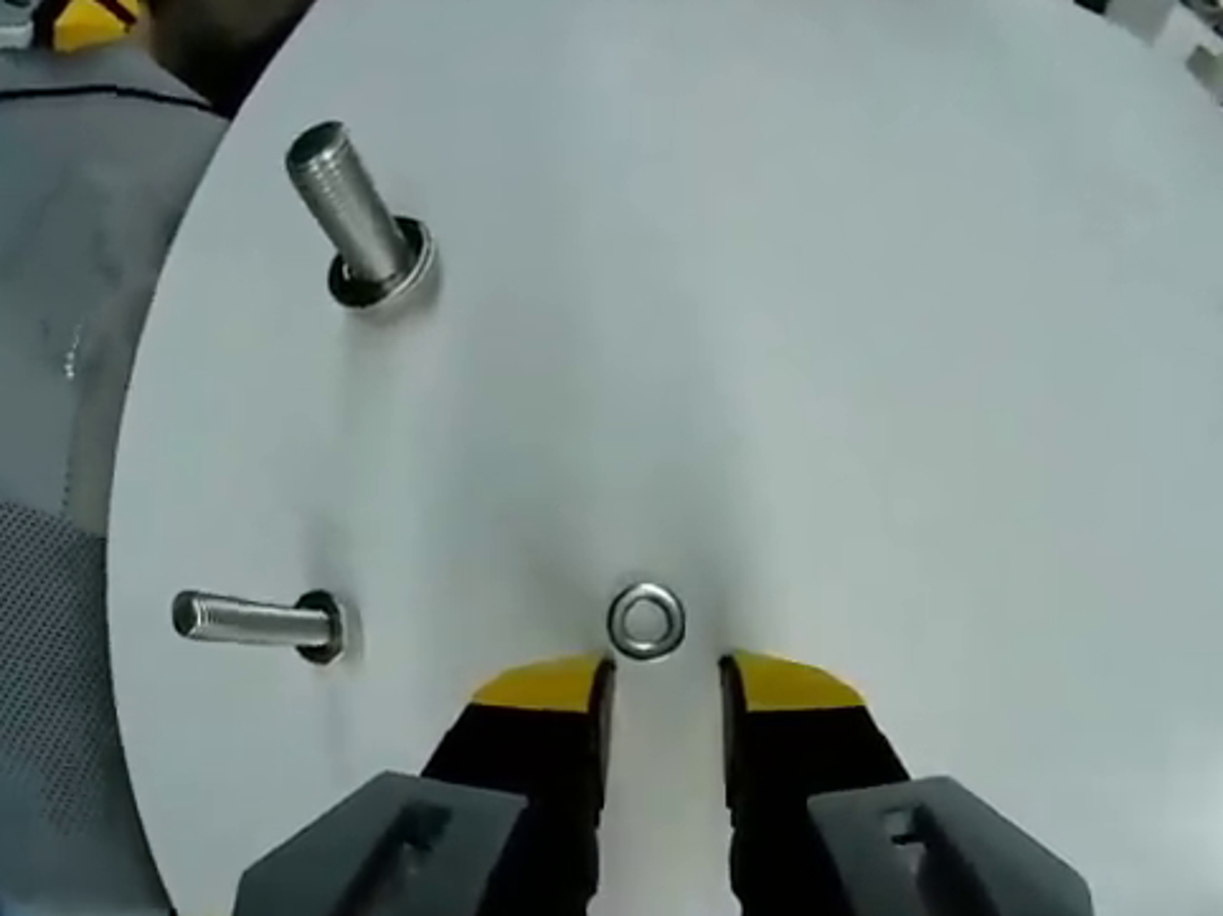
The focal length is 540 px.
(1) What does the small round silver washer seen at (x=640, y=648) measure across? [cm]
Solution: About 1.9 centimeters
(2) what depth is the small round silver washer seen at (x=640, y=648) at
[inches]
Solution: About 5.0 inches
